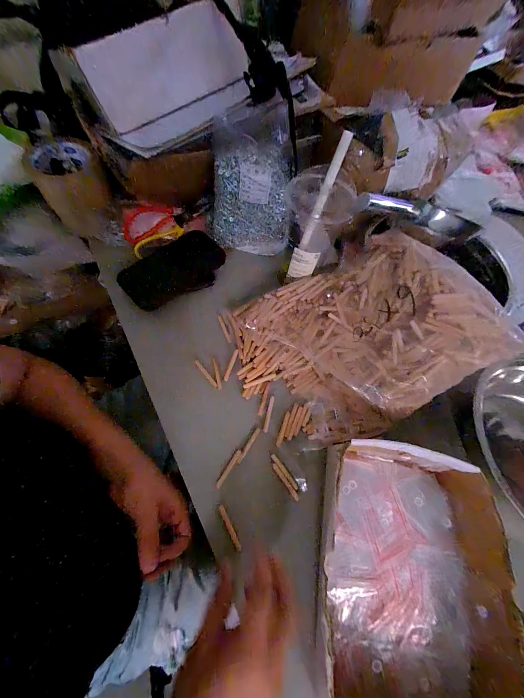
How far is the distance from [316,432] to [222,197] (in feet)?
1.248

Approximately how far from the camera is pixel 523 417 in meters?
0.387

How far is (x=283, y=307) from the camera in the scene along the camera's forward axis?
0.385 meters

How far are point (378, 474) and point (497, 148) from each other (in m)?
0.959

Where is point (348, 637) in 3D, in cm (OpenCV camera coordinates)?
(8.8, 29.2, 26.4)

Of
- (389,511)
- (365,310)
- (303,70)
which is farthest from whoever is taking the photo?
(303,70)

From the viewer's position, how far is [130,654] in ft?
1.214

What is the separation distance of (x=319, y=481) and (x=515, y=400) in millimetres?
326

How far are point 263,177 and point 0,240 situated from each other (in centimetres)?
41.6

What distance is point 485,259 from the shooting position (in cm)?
39.8

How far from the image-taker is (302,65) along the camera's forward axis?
408 millimetres

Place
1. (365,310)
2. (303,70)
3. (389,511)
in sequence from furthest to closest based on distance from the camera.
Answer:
(303,70)
(365,310)
(389,511)

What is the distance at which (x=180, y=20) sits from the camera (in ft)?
1.076

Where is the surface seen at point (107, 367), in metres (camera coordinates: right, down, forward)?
(-0.311, 0.038, 0.520)

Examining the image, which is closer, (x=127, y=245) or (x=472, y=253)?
(x=472, y=253)

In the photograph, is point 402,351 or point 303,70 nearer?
point 402,351

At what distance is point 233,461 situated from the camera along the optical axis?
0.327 metres

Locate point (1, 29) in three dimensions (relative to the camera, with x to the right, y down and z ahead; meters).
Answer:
(-0.344, -0.424, 0.339)

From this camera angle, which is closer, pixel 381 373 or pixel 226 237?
pixel 381 373

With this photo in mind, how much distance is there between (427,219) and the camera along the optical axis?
14.58 inches

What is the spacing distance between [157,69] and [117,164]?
135mm

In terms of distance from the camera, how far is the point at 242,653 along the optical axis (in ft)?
0.742

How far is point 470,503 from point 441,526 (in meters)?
0.055
